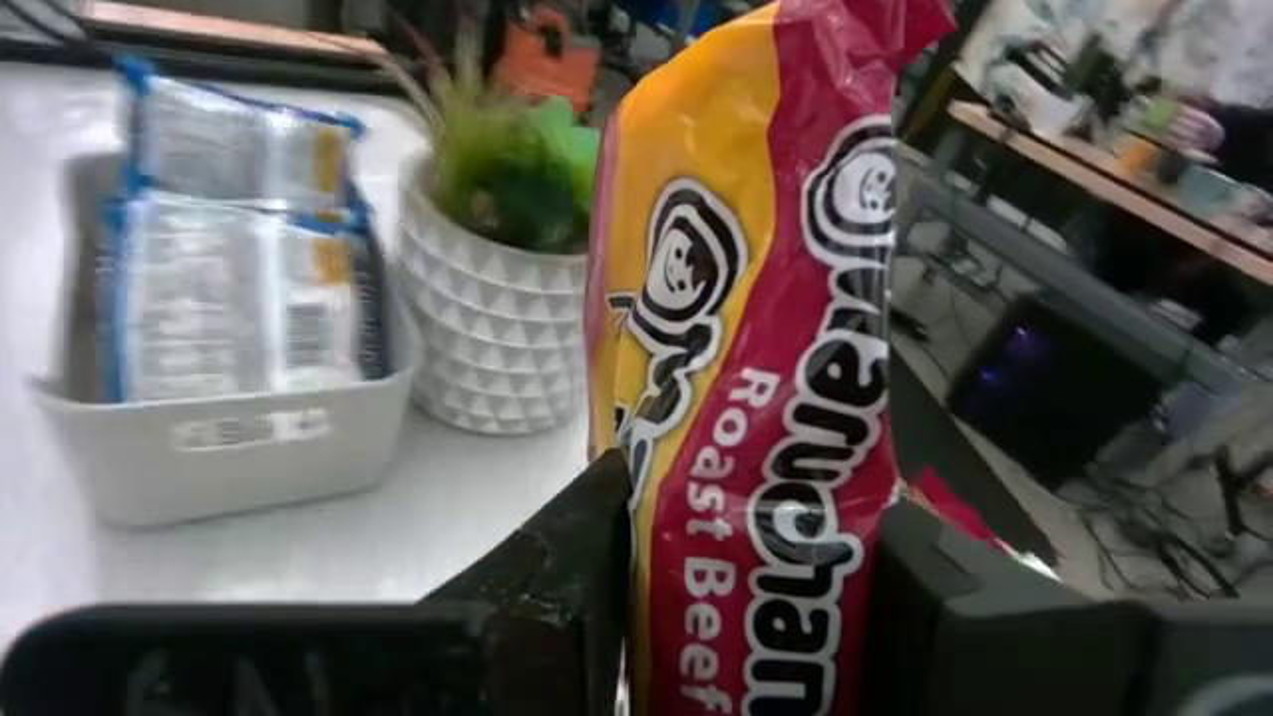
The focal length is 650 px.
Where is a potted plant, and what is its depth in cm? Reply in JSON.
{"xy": [498, 189], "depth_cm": 30.0}
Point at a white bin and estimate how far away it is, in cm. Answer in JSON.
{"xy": [180, 460], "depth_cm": 24.8}
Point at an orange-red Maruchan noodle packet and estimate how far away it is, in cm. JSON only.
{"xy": [744, 172], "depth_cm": 8.0}
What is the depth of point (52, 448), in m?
0.287
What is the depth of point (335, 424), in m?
0.273
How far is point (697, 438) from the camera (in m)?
0.077
